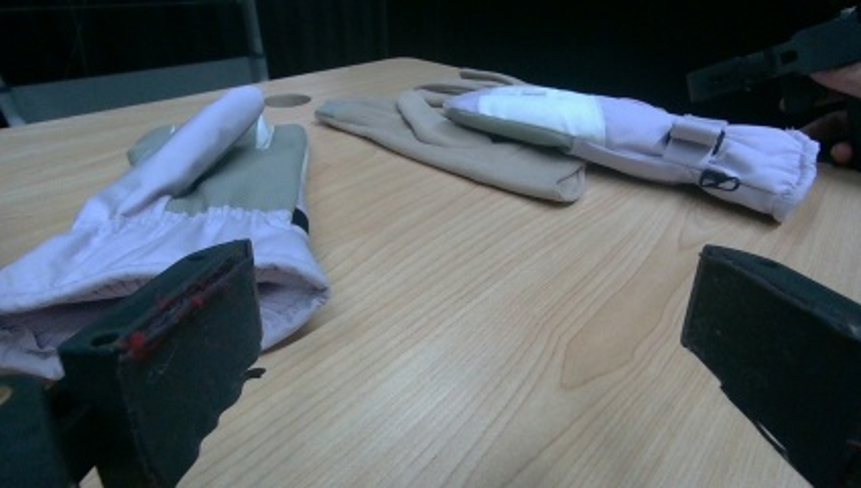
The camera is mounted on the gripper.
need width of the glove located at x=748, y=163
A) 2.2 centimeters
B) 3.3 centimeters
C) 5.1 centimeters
C
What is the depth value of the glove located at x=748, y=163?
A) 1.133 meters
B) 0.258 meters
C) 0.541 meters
B
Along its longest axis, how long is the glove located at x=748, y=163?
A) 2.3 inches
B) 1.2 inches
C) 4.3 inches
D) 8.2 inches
D
